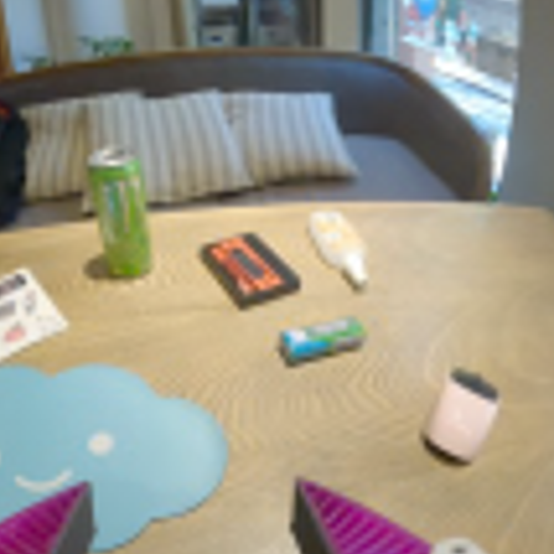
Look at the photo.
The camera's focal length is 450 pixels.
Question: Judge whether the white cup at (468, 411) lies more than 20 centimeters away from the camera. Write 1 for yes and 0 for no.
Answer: 1

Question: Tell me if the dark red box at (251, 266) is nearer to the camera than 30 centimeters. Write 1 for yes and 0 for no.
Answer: 0

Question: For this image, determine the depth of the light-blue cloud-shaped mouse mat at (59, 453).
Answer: 33.0 centimeters.

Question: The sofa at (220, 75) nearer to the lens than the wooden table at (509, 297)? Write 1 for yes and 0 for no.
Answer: 0

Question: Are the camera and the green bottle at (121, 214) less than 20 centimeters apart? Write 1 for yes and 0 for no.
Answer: 0

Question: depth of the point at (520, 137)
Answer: 129.2 centimeters.

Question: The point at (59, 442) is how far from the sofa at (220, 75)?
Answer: 136.6 centimeters.

